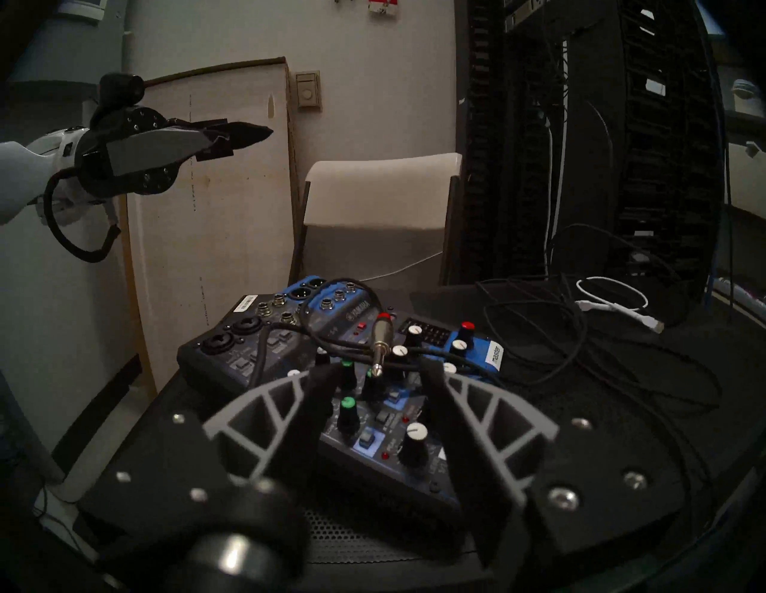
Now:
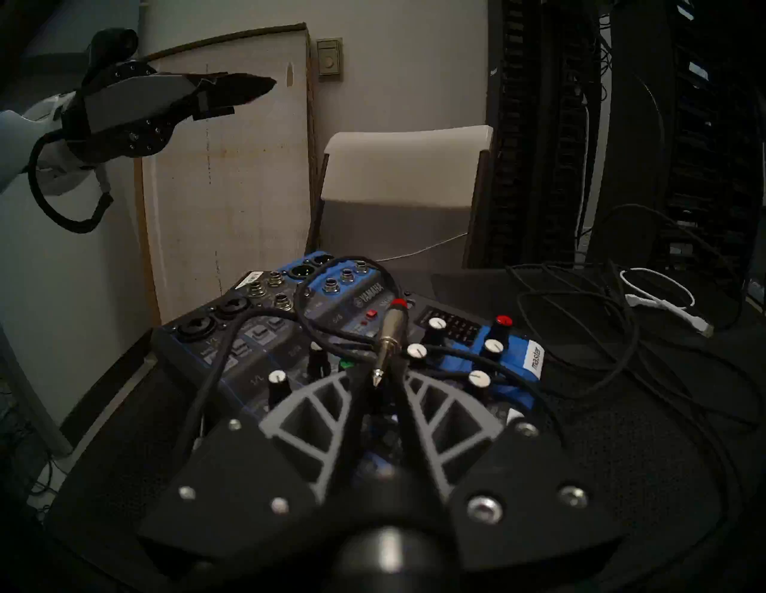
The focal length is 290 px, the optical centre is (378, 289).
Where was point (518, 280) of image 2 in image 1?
[485, 293]
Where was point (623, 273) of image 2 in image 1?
[579, 282]
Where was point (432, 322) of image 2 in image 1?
[411, 329]
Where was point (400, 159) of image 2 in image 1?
[377, 185]
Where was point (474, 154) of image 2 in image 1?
[445, 179]
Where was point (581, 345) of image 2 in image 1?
[538, 345]
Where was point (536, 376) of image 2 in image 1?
[496, 368]
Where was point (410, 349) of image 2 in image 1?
[394, 350]
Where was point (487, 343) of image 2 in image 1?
[454, 343]
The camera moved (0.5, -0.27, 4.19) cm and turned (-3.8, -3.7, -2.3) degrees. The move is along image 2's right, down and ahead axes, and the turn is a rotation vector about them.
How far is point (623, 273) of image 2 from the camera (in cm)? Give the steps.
Match in image 1: (579, 282)
Lens distortion: too large to triangulate
Depth ~ 31.9 cm
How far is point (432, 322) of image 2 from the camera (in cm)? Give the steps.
Match in image 1: (411, 329)
Lens distortion: small
Corrected for the turn = (411, 329) rotated by (3.8, 3.7, 2.3) degrees = (429, 311)
Parallax in y = 311 - 322 = -11 px
Pixels from centre = 311 - 289 = 22 px
Depth = (focal length * move down - pixels from centre * move ahead) / parallax = (290 * (-0.27) - 22 * 4.19) / (-11) = (-78.3 - 92.18) / (-11) = -170.48 / (-11) = 15.5 cm
